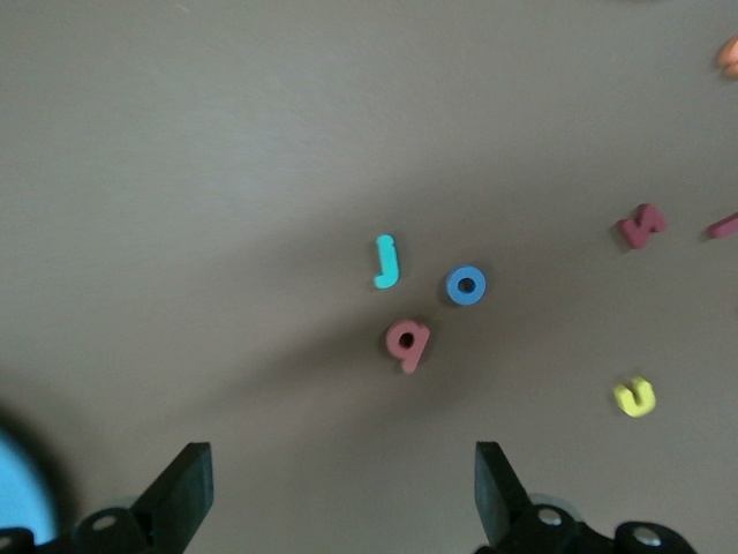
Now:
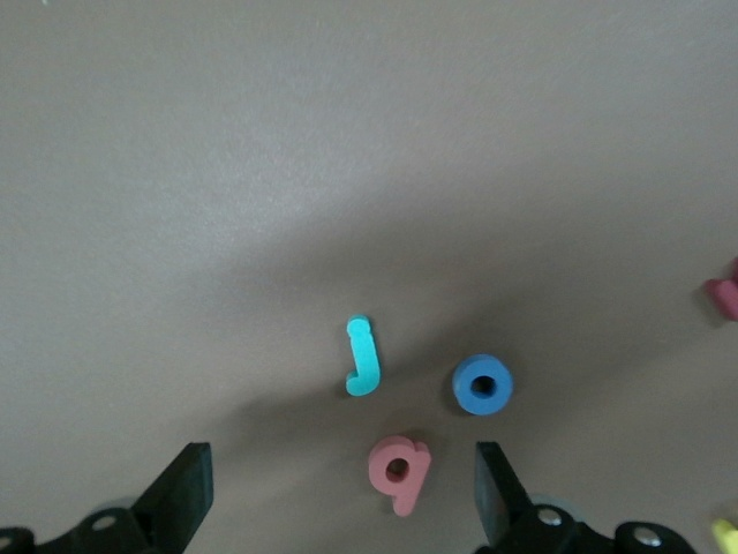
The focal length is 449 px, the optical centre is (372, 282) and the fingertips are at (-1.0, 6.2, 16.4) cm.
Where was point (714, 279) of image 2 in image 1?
[622, 219]
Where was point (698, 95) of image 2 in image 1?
[617, 92]
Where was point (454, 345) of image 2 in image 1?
[448, 257]
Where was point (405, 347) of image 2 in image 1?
[415, 257]
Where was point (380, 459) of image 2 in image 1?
[395, 333]
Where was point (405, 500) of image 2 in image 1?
[411, 361]
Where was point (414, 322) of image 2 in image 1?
[422, 240]
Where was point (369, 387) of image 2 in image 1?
[391, 282]
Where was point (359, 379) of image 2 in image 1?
[383, 277]
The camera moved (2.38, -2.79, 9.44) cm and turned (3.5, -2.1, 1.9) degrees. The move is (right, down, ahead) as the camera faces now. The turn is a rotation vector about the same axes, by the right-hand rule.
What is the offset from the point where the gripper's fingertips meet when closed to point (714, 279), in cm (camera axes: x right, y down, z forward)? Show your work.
In image 1: (622, 219)
Lens distortion: small
With the camera's turn undone = (622, 219) rotated by (-3.5, 2.1, -1.9) degrees = (640, 237)
Shift in x = 640 - 714 = -74 px
Pixels from centre = 640 - 372 = 268 px
Depth = (focal length * move right - pixels from centre * move ahead) / shift = (449 * 2.38 - 268 * 9.44) / (-74) = (1068.62 - 2529.92) / (-74) = -1461.3 / (-74) = 19.7 cm
Right of the camera ≈ 15.2 cm
Down from the camera ≈ -0.1 cm
Offset = (right, down, depth) - fingertips = (15.2, -0.1, 19.7) - (-1.0, 6.2, 16.4) = (16.2, -6.3, 3.3) cm
Would the fingertips close on that exact spot? no
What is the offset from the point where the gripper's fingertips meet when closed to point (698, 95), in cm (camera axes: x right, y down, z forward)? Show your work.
In image 1: (617, 92)
Lens distortion: small
With the camera's turn undone = (617, 92) rotated by (-3.5, 2.1, -1.9) degrees = (626, 112)
Shift in x = 626 - 698 = -72 px
Pixels from centre = 626 - 372 = 254 px
Depth = (focal length * move right - pixels from centre * move ahead) / shift = (449 * 2.38 - 254 * 9.44) / (-72) = (1068.62 - 2397.76) / (-72) = -1329.14 / (-72) = 18.5 cm
Right of the camera ≈ 13.6 cm
Down from the camera ≈ -7.8 cm
Offset = (right, down, depth) - fingertips = (13.6, -7.8, 18.5) - (-1.0, 6.2, 16.4) = (14.6, -14.0, 2.1) cm
Would the fingertips close on that exact spot? no
